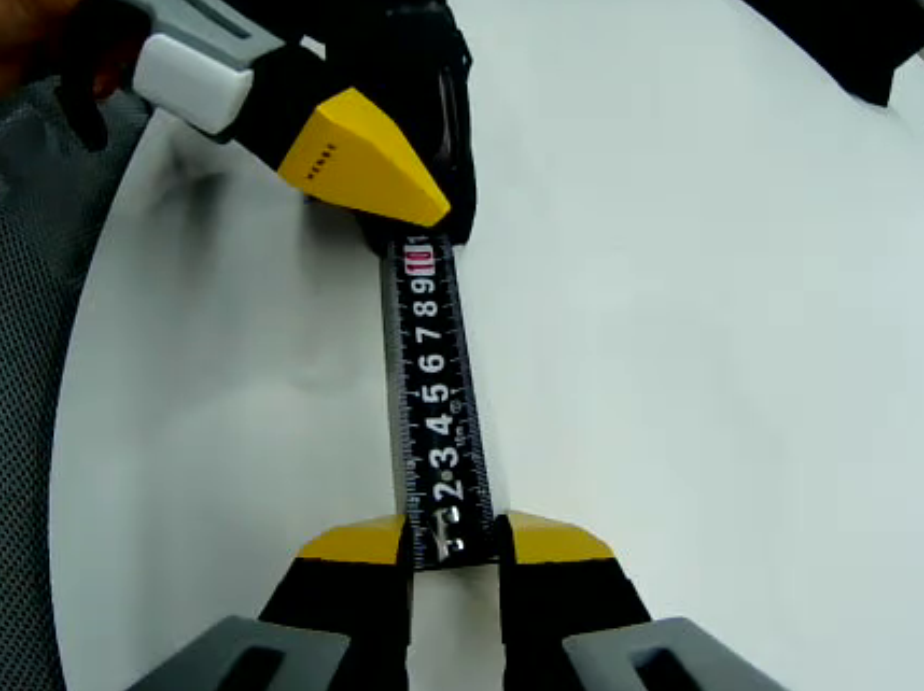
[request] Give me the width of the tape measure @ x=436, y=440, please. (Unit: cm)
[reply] 2.2 cm
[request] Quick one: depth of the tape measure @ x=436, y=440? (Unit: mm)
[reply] 123 mm
